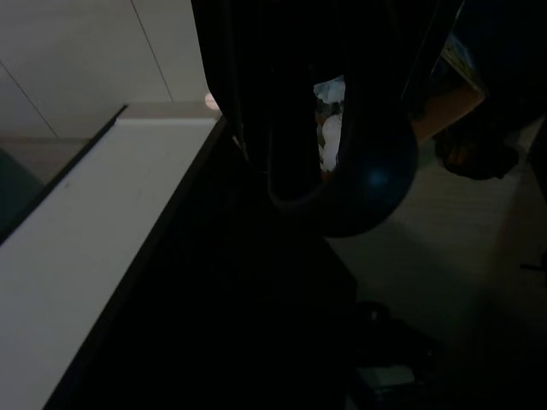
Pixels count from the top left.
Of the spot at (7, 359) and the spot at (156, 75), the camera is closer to the spot at (7, 359).
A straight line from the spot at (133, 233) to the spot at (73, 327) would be 17.2 centimetres long.
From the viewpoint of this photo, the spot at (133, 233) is 57.0 centimetres away.
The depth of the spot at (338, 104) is 64.3 centimetres.
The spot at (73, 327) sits 45.6 centimetres from the camera.
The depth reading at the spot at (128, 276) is 50.2 centimetres.
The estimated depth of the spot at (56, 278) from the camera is 52.6 centimetres.
